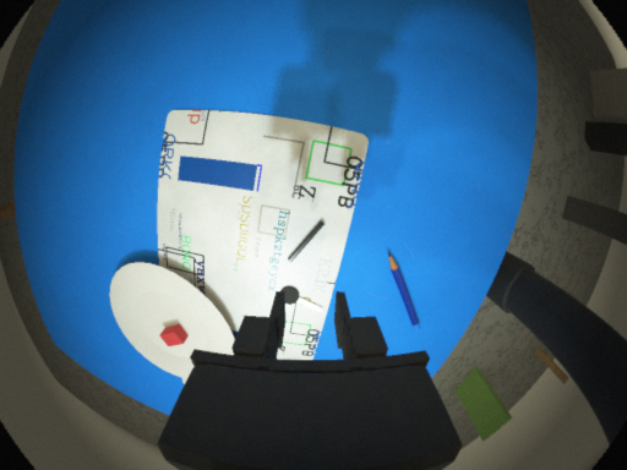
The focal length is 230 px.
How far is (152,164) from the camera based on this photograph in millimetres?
200

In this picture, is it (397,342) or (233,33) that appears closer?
(233,33)

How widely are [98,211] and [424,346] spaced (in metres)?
0.519

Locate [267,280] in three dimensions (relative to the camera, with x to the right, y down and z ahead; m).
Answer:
(-0.051, 0.051, 0.243)

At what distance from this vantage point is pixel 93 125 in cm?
17.5

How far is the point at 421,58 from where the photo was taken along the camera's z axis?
17.6 cm

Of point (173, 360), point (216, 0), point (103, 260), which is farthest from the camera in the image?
point (173, 360)

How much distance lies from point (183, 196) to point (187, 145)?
2.15 inches

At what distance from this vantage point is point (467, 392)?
52.32 inches

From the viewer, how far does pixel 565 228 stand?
1.034 meters

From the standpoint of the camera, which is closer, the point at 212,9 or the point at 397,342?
the point at 212,9

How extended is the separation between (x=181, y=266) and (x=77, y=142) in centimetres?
25.7

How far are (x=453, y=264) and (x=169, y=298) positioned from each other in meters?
0.368

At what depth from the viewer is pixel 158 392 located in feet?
1.069

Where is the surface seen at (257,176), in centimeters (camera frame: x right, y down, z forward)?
(-5.4, -5.6, 21.0)

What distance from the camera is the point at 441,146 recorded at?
0.207m

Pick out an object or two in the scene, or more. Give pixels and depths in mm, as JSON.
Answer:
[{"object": "block", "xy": [174, 335], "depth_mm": 241}, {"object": "key", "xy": [295, 298], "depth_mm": 247}, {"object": "plate", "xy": [162, 307], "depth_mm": 248}, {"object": "pencil", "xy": [403, 293], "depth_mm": 248}]

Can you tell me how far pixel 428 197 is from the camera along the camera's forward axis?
22.4cm
